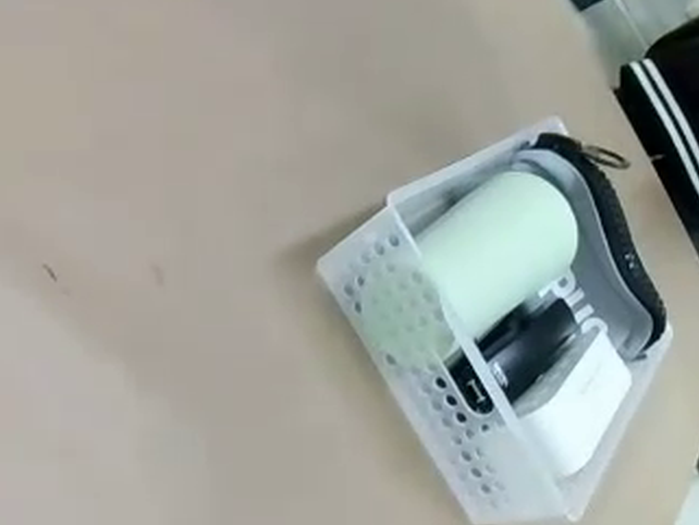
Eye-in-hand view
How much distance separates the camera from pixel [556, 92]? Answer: 86 cm
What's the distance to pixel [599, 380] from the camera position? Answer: 51 cm
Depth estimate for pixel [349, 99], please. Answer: 57 cm
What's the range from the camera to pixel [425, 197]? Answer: 48 cm
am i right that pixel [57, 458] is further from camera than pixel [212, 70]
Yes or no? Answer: No
